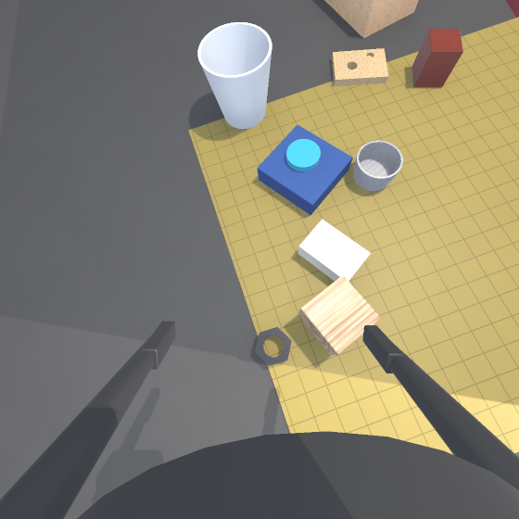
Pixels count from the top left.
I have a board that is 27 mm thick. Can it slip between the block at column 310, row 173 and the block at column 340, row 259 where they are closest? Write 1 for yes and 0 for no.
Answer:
0
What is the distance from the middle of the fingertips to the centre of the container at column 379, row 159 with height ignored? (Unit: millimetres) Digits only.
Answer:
222
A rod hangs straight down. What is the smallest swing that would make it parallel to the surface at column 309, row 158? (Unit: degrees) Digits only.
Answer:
90
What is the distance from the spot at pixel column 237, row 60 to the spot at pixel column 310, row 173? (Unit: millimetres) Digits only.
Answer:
169
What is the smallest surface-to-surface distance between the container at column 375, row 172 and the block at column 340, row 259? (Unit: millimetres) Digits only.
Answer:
68
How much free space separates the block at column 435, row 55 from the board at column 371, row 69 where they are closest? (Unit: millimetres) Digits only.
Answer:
33
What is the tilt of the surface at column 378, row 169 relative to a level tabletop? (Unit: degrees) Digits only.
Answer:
0
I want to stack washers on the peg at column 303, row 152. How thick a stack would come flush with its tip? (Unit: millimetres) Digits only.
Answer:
8
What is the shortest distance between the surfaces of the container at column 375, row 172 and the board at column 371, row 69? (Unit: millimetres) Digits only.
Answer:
115
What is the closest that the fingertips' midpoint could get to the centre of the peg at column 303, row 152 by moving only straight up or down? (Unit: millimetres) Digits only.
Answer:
203
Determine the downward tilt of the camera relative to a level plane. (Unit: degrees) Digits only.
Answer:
72
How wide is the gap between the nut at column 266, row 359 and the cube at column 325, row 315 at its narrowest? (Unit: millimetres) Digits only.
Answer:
22
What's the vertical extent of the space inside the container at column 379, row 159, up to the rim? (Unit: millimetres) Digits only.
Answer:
27
